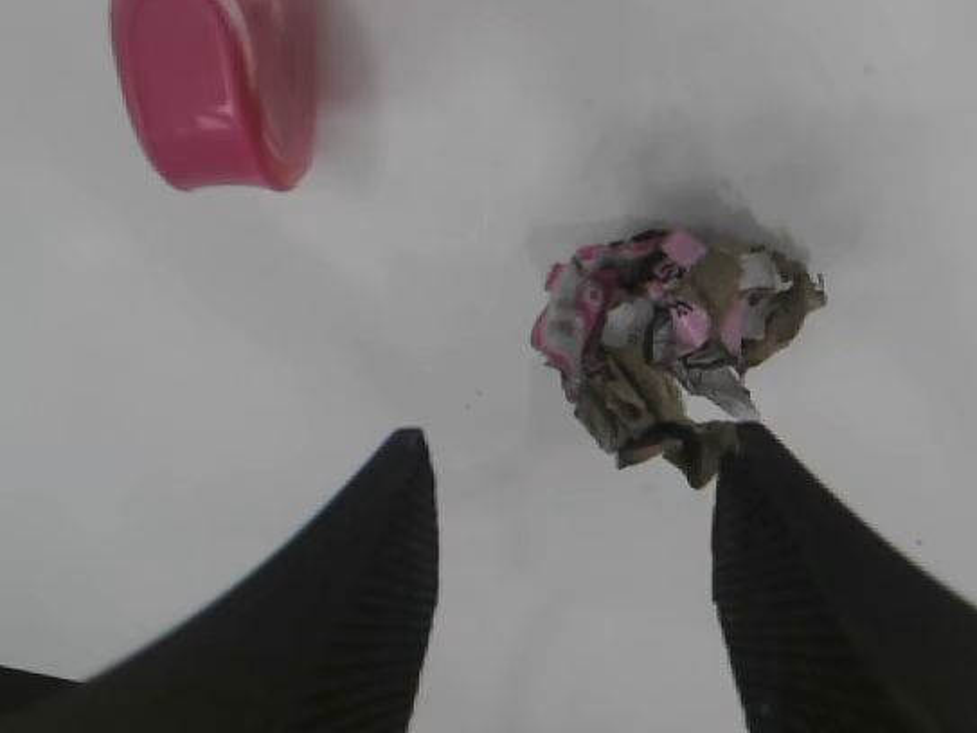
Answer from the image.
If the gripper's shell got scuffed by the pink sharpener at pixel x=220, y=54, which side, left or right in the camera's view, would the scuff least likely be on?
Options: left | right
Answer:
right
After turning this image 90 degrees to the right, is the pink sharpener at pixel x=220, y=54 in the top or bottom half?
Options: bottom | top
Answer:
top
